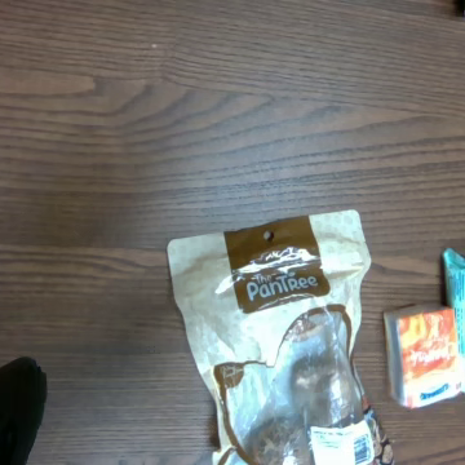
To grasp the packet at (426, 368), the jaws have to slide right.
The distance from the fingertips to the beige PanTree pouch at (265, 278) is 21 cm.
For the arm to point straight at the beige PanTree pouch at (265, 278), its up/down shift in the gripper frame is 9 cm down.
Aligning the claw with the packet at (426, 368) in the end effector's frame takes 13 cm right and 17 cm down.
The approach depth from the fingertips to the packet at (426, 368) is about 18 cm.
